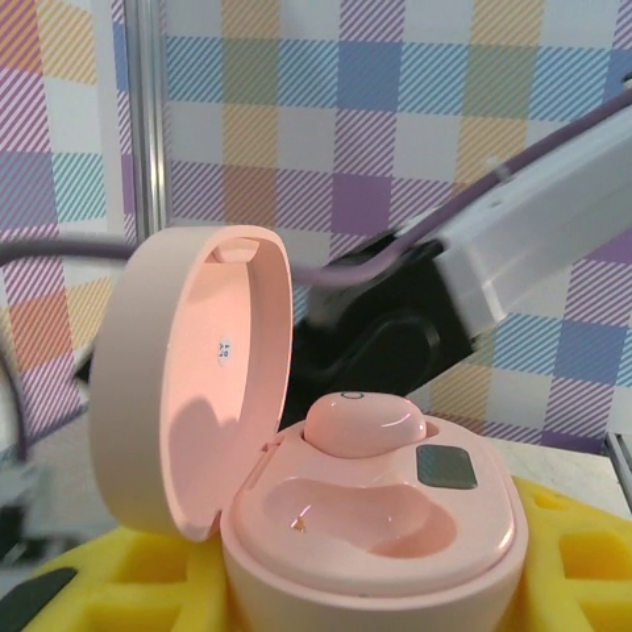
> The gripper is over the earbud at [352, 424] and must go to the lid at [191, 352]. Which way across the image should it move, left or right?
Left
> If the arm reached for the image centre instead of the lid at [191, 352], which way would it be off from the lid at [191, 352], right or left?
Right
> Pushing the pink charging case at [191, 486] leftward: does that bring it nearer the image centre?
No
